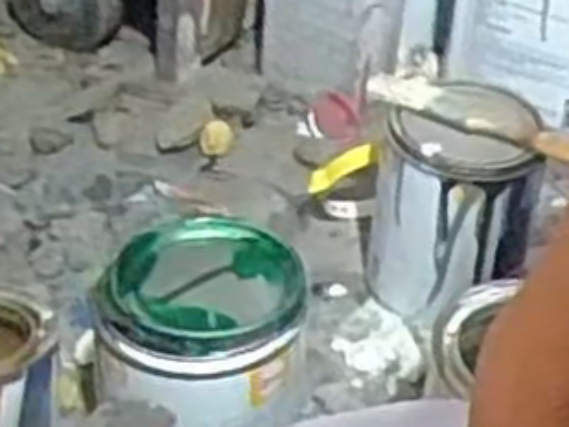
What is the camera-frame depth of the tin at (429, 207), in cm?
83.9
